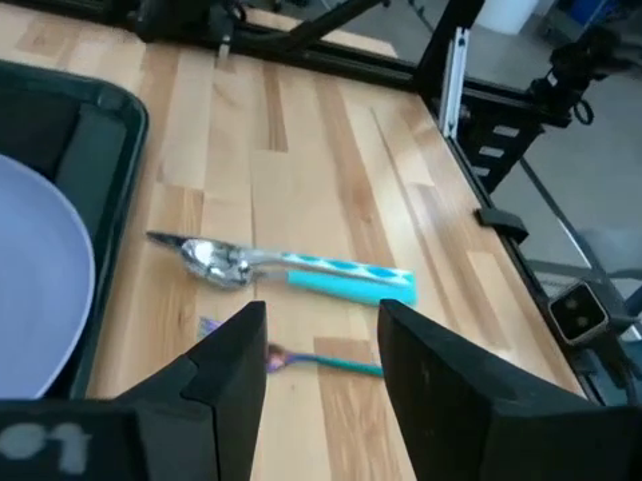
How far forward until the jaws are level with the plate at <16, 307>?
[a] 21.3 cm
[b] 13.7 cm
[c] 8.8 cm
b
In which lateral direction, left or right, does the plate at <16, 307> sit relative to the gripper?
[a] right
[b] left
b
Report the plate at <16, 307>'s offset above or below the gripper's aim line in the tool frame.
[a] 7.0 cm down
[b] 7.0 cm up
a
